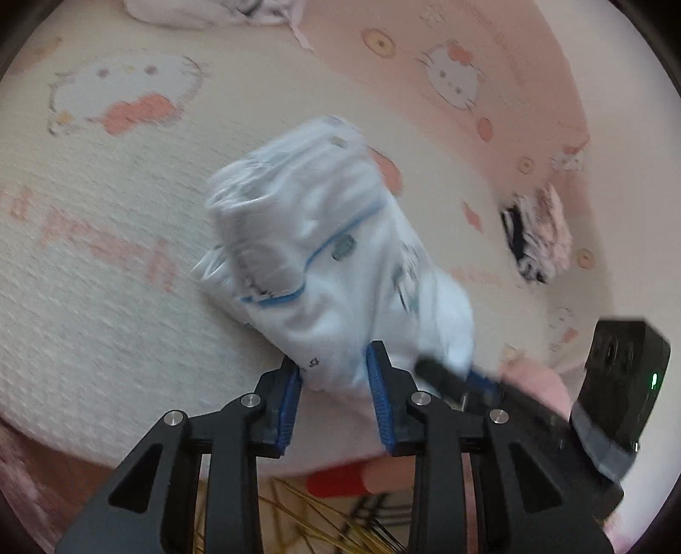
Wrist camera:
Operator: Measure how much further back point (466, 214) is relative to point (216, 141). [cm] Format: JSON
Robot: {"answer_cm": 19.8}
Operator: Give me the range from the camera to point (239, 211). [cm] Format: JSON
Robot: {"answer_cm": 9.0}
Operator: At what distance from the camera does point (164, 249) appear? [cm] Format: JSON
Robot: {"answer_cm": 11.9}
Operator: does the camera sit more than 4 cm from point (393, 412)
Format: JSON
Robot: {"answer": true}
